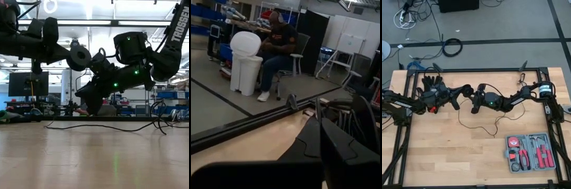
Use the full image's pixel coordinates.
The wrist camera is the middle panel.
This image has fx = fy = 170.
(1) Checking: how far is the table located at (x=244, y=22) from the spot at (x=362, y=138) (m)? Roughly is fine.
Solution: 3.79 meters
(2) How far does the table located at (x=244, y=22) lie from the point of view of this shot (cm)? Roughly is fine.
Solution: 352 centimeters
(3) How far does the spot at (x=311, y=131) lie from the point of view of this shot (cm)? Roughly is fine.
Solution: 8 centimeters
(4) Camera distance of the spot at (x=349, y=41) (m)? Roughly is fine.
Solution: 4.24 meters
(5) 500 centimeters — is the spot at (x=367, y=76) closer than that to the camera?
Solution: yep
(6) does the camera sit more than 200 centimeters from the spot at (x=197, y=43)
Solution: yep
